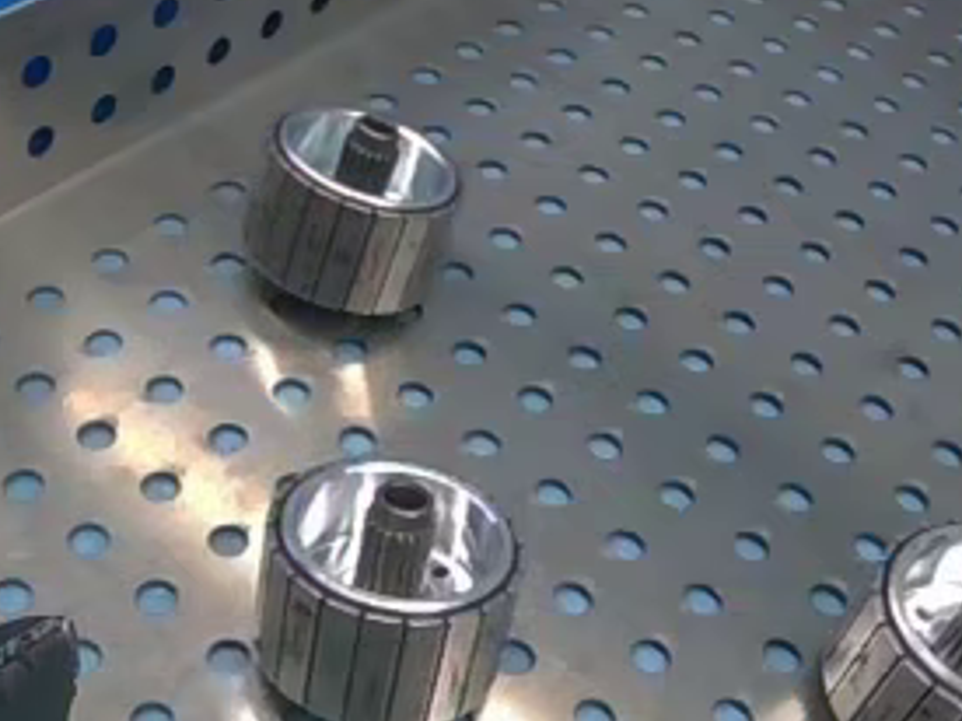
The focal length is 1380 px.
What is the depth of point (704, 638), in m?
0.228
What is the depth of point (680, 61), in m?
0.336
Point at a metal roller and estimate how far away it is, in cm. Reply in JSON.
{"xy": [386, 575], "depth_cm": 19.7}
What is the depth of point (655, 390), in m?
0.264
